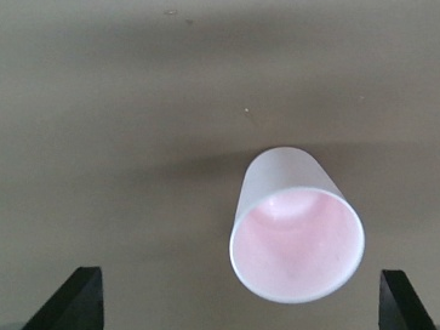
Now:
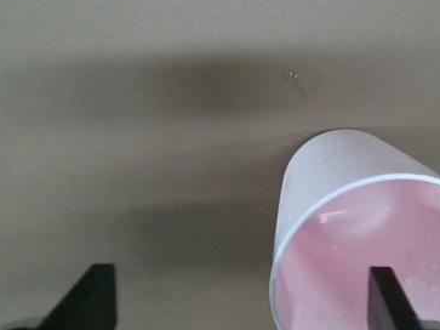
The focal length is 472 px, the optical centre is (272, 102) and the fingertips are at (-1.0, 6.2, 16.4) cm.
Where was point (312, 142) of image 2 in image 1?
[262, 155]
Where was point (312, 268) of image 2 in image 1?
[261, 236]
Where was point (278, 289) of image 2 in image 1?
[234, 247]
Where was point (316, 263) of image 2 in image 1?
[265, 233]
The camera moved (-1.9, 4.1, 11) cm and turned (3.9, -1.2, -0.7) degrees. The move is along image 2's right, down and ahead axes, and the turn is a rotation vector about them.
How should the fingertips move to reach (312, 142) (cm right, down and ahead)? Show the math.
Same point in image 1: (262, 155)
Lens distortion: small
Without the rotation = (262, 155) rotated by (-3.9, 1.2, 0.7) degrees = (271, 188)
Shift in y = 188 - 142 = 46 px
Pixels from centre = 188 - 102 = 86 px
Depth = (focal length · move down - pixels from centre · move ahead) / shift = (472 · 4.1 - 86 · 11) / 46 = (1935.2 - 946) / 46 = 989.2 / 46 = 21.5 cm
Right of the camera = (x - centre x) · depth / focal length = (312 - 272) · 21.5 / 472 = 1.8 cm
Down from the camera = (y - centre y) · depth / focal length = (142 - 102) · 21.5 / 472 = 1.8 cm
From the fingertips = (right, down, depth) - fingertips = (1.8, 1.8, 21.5) - (-1.0, 6.2, 16.4) = (2.8, -4.4, 5.1) cm
Would closing now pinch that exact spot? no
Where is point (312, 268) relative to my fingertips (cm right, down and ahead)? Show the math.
Same point in image 1: (261, 236)
Lens distortion: small
Without the rotation = (261, 236) rotated by (-3.9, 1.2, 0.7) degrees = (269, 271)
Shift in x = 269 - 312 = -43 px
Pixels from centre = 269 - 272 = -3 px
Depth = (focal length · move right - pixels from centre · move ahead) / shift = (472 · (-1.9) - (-3) · 11) / (-43) = (-896.8 - (-33)) / (-43) = -863.8 / (-43) = 20.1 cm
Right of the camera = (x - centre x) · depth / focal length = (312 - 272) · 20.1 / 472 = 1.7 cm
Down from the camera = (y - centre y) · depth / focal length = (268 - 102) · 20.1 / 472 = 7.1 cm
From the fingertips = (right, down, depth) - fingertips = (1.7, 7.1, 20.1) - (-1.0, 6.2, 16.4) = (2.7, 0.9, 3.7) cm
Would closing now pinch that exact spot? no
